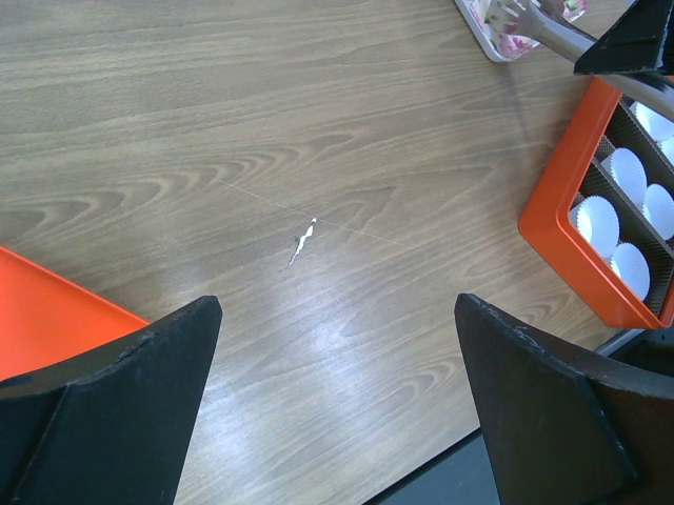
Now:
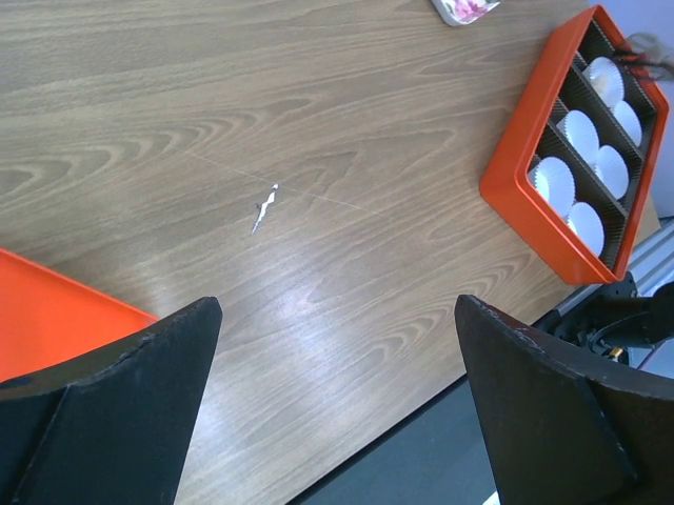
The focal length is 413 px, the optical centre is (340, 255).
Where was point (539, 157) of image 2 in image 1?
[582, 195]
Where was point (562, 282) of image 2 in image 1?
[603, 324]
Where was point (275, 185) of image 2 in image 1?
[314, 219]
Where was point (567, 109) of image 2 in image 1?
[613, 147]
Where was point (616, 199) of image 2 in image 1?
[664, 240]
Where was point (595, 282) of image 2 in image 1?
[638, 326]
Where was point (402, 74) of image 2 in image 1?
[444, 110]
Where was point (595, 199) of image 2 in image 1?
[641, 240]
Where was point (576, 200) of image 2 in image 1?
[621, 240]
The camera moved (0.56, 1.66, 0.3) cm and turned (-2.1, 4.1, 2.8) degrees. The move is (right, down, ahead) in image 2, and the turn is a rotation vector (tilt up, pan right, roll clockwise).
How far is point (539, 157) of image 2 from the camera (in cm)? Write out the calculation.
Match in image 1: (582, 195)
Lens distortion: small
With the camera's turn undone = (582, 195) rotated by (2.1, -4.1, -2.8) degrees = (542, 171)
Shift in y = 171 - 157 = 14 px
Pixels from centre = 171 - 255 = -84 px
Depth = (focal length * move down - pixels from centre * move ahead) / shift = (413 * 1.66 - (-84) * 0.3) / 14 = (685.58 - (-25.2)) / 14 = 710.78 / 14 = 50.8 cm
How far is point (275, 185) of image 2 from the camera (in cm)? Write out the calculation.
Match in image 1: (314, 219)
Lens distortion: small
With the camera's turn undone = (314, 219) rotated by (2.1, -4.1, -2.8) degrees = (282, 205)
Shift in y = 205 - 185 = 20 px
Pixels from centre = 205 - 255 = -50 px
Depth = (focal length * move down - pixels from centre * move ahead) / shift = (413 * 1.66 - (-50) * 0.3) / 20 = (685.58 - (-15)) / 20 = 700.58 / 20 = 35.0 cm
